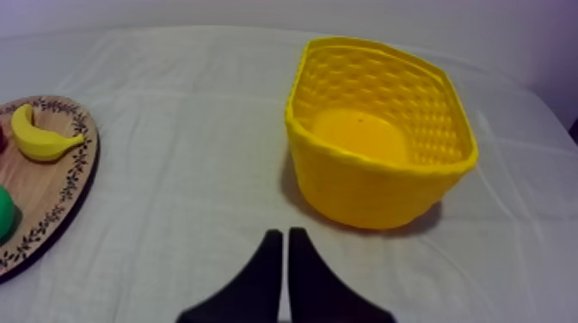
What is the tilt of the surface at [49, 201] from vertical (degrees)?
~77°
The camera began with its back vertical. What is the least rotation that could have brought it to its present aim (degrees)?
~46°
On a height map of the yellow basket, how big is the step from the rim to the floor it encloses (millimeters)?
~99 mm
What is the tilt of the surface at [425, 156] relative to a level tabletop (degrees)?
~74°
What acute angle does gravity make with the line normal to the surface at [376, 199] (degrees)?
~84°
